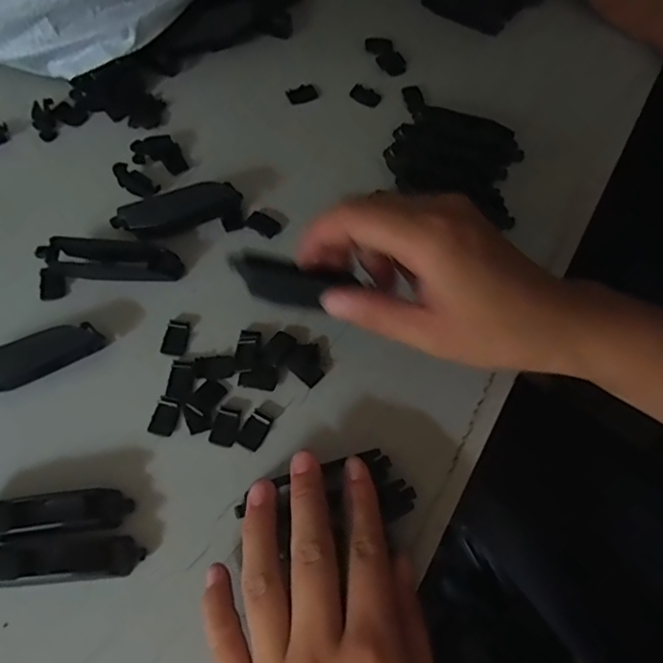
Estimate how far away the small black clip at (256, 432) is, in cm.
28.2
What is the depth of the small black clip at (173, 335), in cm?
30.1
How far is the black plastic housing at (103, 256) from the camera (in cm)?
31.1
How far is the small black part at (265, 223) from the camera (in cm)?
33.5
